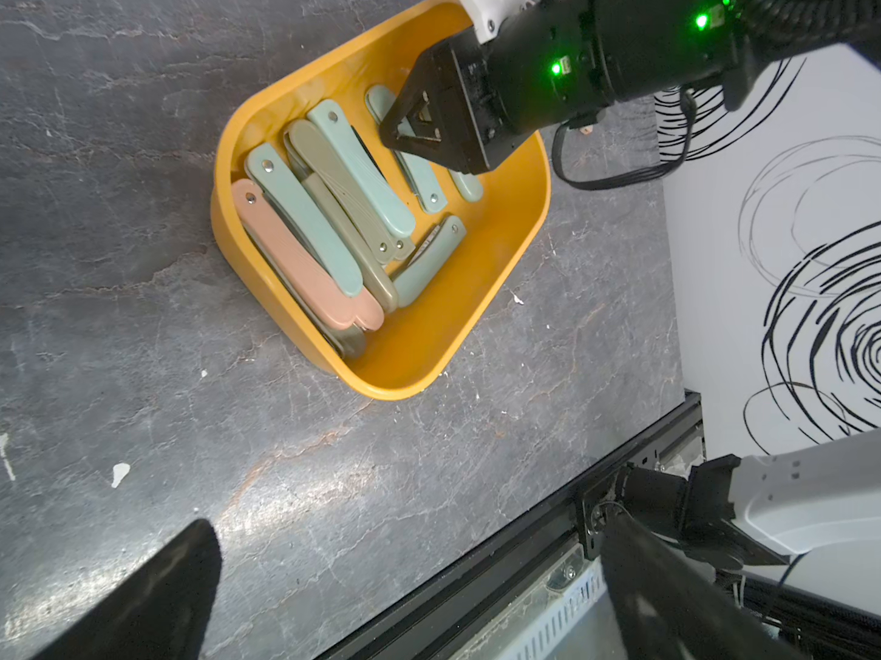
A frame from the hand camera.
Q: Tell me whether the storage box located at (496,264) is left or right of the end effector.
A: right
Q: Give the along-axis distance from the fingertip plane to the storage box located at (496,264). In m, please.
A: 0.203 m
